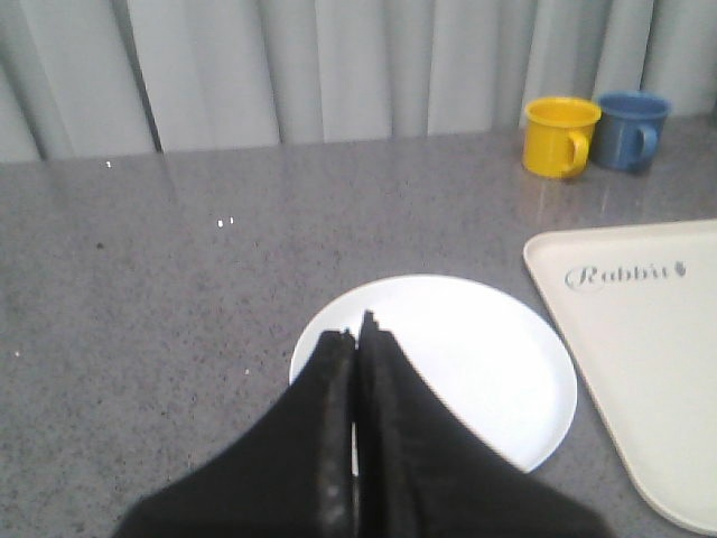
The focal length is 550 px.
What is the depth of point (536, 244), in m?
0.486
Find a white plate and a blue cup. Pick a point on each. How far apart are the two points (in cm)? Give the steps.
White plate: pixel (486, 353), depth ≈ 40.1 cm
Blue cup: pixel (629, 129), depth ≈ 57.4 cm
Gap across the image ≈ 27.2 cm
Depth gap = 57.4 - 40.1 = 17.3 cm
Total distance = √(gap across the image² + depth gap²) = √(27.2² + 17.3²) = 32.2 cm
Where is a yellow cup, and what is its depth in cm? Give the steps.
Position in the image: (561, 122)
Edge pixels: (525, 135), (590, 138)
Apparent size = √((590 - 525)² + (138 - 135)²) = 65 px
True size ≈ 6.6 cm
Depth = focal length × true size / apparent size = 550 × 6.6 / 65 = 55.8 cm
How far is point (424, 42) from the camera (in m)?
0.654
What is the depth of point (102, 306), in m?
0.471
